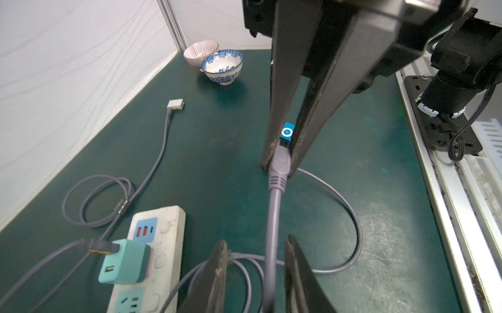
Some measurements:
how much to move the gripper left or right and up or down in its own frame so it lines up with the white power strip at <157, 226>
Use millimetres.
left 136 mm, down 126 mm

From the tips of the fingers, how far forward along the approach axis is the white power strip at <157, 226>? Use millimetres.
126 mm

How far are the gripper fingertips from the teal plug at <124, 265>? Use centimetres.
19.0 cm

